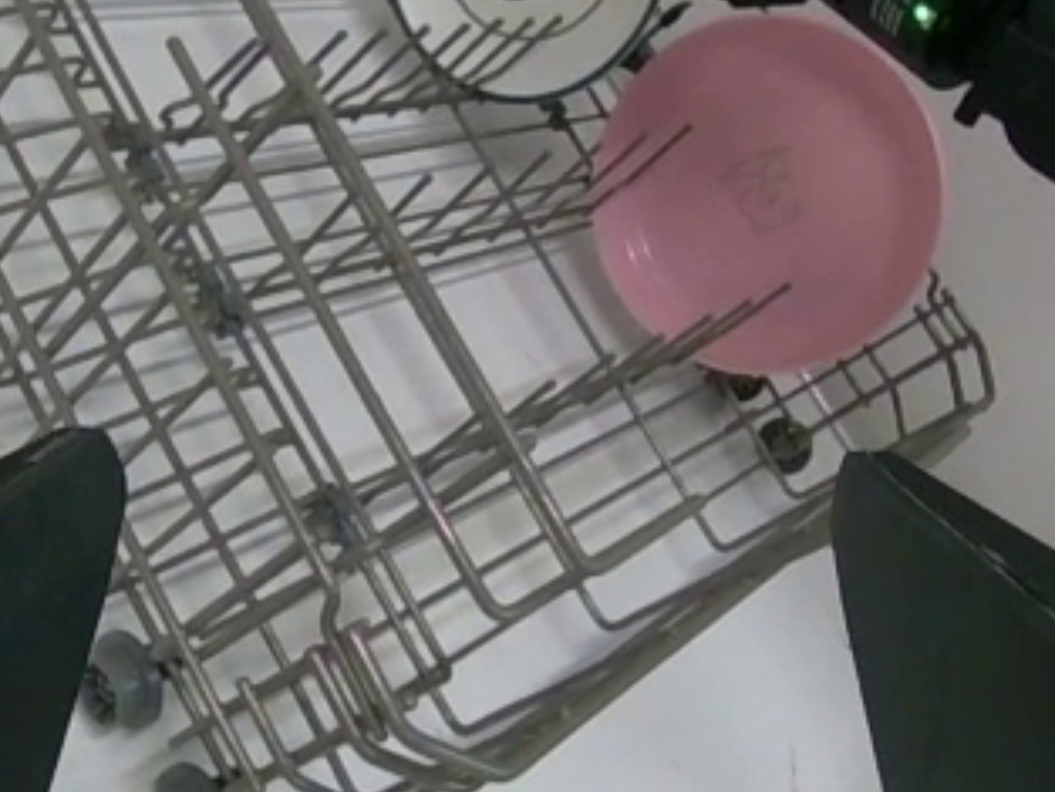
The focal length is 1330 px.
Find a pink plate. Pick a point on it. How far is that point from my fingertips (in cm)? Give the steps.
Where the fingertips would meet: pixel (468, 467), depth ≈ 14.9 cm
Pink plate: pixel (766, 156), depth ≈ 74.6 cm
Forward = object depth - fingertip depth = 74.6 - 14.9 = 59.7 cm
Right of the fingertips ≈ 14.4 cm
Down from the fingertips ≈ -10.8 cm
Distance = √(forward² + right² + down²) = √(59.7² + 14.4² + (-10.8)²) = 62.4 cm
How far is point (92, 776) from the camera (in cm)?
46.7
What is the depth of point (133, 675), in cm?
45.8
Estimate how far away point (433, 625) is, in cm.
58.6
